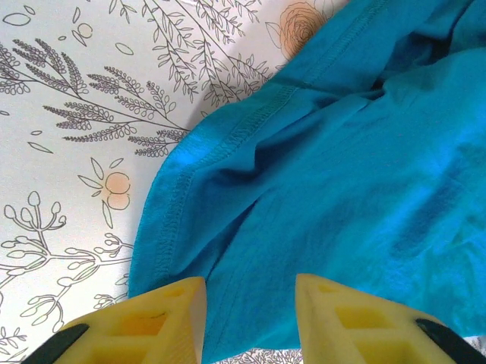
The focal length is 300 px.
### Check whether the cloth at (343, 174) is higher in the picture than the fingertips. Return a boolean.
true

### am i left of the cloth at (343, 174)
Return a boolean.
true

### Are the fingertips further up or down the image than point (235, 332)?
up

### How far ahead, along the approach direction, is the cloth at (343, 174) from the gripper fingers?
0.104 meters

